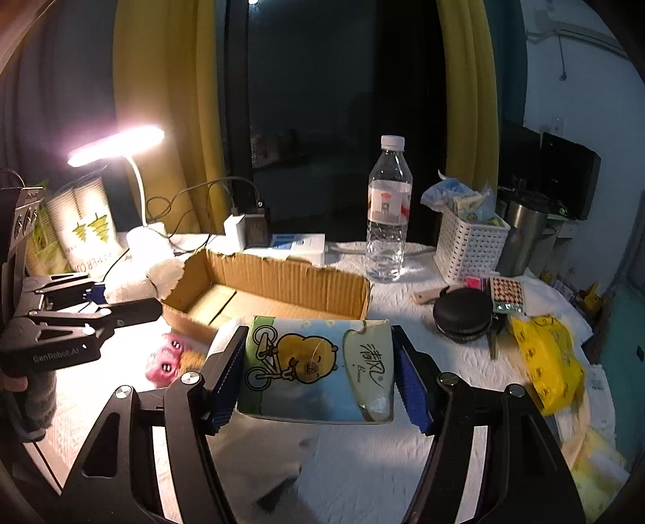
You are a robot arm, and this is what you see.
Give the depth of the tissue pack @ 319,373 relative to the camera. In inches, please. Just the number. 3.6
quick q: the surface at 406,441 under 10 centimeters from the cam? no
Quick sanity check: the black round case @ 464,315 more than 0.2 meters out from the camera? yes
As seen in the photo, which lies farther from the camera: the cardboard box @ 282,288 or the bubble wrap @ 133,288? cardboard box
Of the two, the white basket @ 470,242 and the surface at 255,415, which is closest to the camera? surface at 255,415
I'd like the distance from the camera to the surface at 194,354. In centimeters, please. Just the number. 24.5
